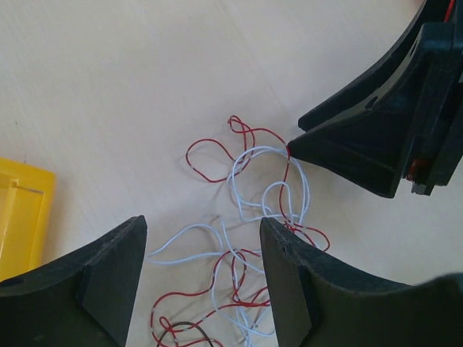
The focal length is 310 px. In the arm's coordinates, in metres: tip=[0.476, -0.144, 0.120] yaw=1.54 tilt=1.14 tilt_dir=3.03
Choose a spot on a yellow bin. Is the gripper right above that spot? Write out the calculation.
Yellow bin: pixel (1, 232)
Going straight down, the gripper lands at: (186, 240)
Gap right in the picture: about -0.114 m
Gap up in the picture: about 0.000 m
Picture right, in the arm's axes = (cos(yaw), sin(yaw)) = (cos(1.54), sin(1.54)) = (0.031, 1.000)
Picture up, in the arm's axes = (-sin(yaw), cos(yaw)) = (-1.000, 0.031)
Move = gap right * picture right + gap up * picture up = -0.114 * (0.031, 1.000) + 0.000 * (-1.000, 0.031) = (-0.004, -0.114) m
Target = tip + move = (0.476, -0.144) + (-0.004, -0.114) = (0.472, -0.258) m
Distance to move = sqrt((-0.004)^2 + (-0.114)^2) = 0.114 m
Lined up (within 0.02 m)? 0.114 >= 0.02, so no
